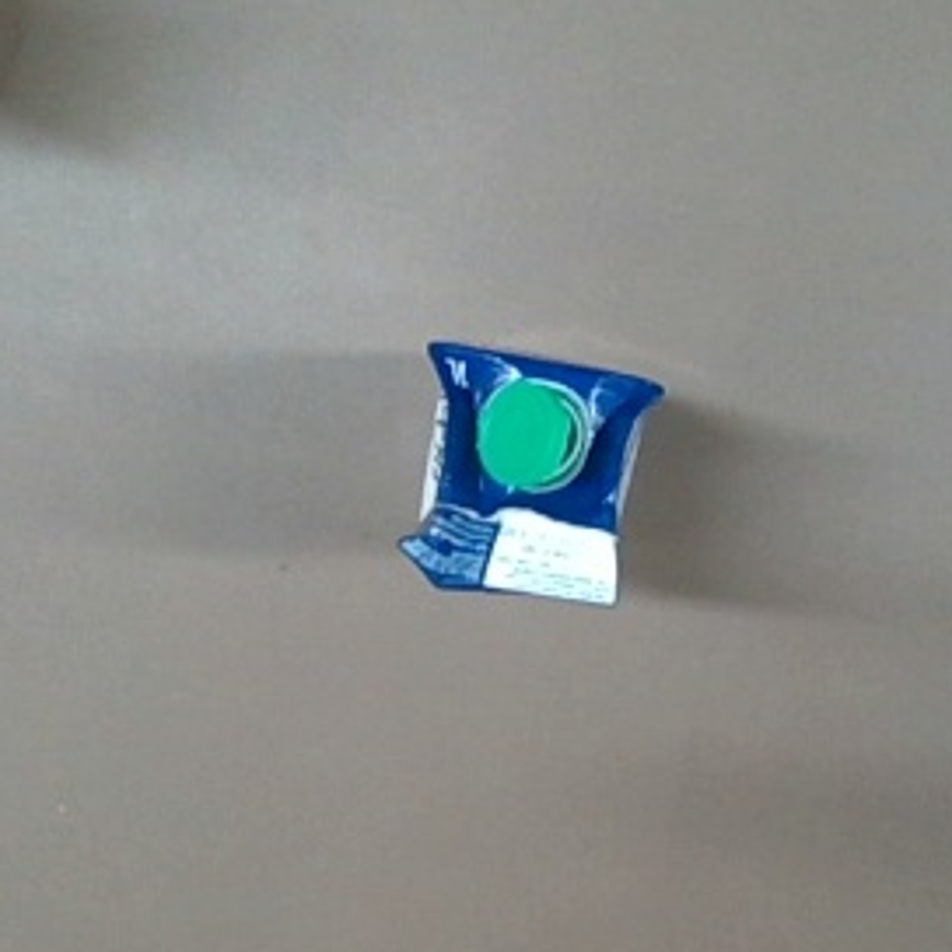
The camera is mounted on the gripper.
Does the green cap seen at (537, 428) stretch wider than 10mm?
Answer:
yes
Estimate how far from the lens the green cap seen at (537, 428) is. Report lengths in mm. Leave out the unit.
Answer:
386
